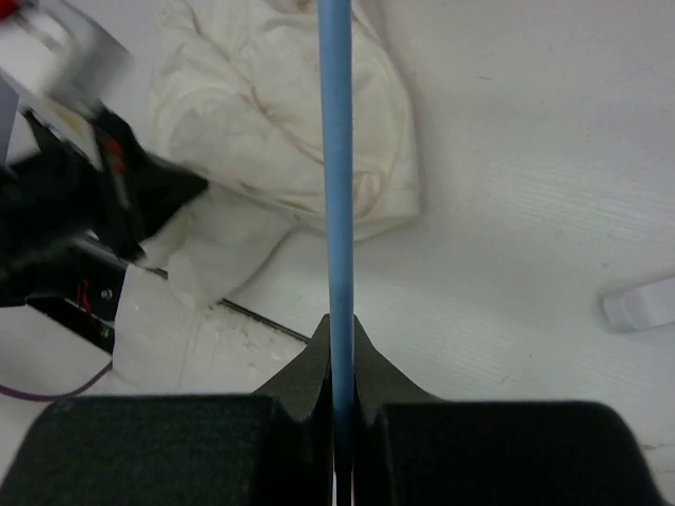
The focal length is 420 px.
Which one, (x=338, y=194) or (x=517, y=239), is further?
(x=517, y=239)

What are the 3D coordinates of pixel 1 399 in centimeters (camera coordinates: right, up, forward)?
(-52.4, -21.2, 62.4)

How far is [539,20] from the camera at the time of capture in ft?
1.095

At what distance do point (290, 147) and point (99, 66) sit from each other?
173 millimetres

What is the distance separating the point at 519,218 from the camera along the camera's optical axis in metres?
0.336

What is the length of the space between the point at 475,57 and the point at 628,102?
0.408 feet

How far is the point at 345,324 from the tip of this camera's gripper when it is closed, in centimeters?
7.1

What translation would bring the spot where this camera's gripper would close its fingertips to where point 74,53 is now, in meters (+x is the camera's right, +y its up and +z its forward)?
(-0.133, 0.120, 0.054)

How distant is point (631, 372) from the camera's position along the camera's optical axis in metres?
0.300

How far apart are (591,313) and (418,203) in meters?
0.163

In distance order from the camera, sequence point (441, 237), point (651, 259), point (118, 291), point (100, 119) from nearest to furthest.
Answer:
point (100, 119) < point (651, 259) < point (441, 237) < point (118, 291)

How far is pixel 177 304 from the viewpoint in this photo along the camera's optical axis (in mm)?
481

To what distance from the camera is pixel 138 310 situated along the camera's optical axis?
0.507m

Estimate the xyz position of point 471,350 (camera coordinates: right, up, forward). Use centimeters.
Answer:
(10.6, -7.6, 34.8)

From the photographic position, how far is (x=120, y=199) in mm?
268

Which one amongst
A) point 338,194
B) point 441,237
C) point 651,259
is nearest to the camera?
point 338,194

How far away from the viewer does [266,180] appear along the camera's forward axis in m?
0.374

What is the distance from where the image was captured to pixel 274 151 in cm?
36.8

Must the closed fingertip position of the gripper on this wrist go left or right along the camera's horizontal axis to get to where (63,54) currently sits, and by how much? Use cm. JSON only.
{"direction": "left", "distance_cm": 13.7}

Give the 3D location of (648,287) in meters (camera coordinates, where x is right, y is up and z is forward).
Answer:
(0.208, -0.019, 0.282)

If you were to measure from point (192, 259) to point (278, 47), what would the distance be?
222mm

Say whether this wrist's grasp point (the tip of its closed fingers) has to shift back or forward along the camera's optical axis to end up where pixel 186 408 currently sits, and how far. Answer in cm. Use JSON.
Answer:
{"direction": "back", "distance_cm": 11.6}

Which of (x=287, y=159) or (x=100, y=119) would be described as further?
(x=287, y=159)

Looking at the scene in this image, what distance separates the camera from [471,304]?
350mm

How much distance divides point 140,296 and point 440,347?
1.200 feet

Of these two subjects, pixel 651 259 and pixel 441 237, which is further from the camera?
pixel 441 237

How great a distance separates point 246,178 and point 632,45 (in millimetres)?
324
